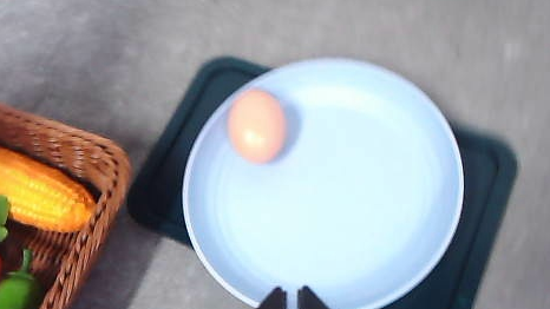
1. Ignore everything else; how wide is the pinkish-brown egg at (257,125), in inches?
about 1.7 inches
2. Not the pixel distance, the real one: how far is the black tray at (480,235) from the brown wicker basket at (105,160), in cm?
about 26.6 centimeters
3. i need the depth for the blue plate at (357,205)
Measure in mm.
about 390 millimeters
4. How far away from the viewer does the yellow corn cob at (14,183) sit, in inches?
about 15.0 inches
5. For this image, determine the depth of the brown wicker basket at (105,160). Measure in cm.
about 37.4 centimeters
